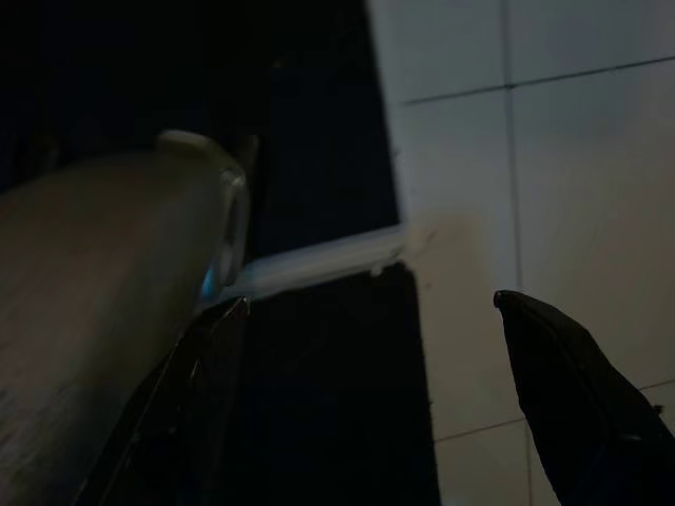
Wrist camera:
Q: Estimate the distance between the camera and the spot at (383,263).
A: 68.9 cm.
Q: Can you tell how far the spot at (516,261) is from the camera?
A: 73.2 cm.
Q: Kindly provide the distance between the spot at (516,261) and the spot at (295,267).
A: 37.9 cm.
